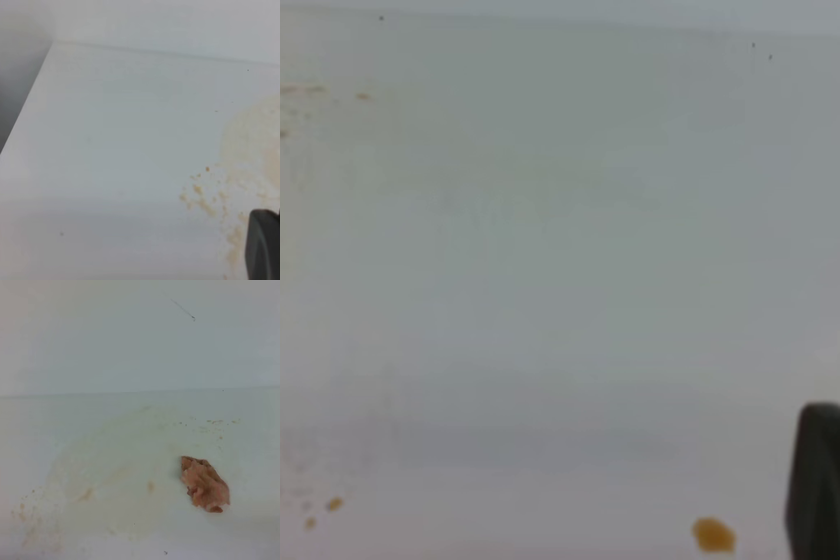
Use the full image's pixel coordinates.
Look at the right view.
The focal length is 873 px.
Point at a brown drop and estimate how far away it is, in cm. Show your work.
Location: (715, 536)
Endpoints: (693, 534), (735, 534)
Apparent size = 735 - 693 = 42 px
True size: about 1.2 cm
Distance from the camera = focal length * true size / apparent size = 873 * 1.2 / 42 = 24.9 cm
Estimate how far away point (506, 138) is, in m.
0.358
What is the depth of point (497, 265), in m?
0.306
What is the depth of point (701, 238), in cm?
32.2
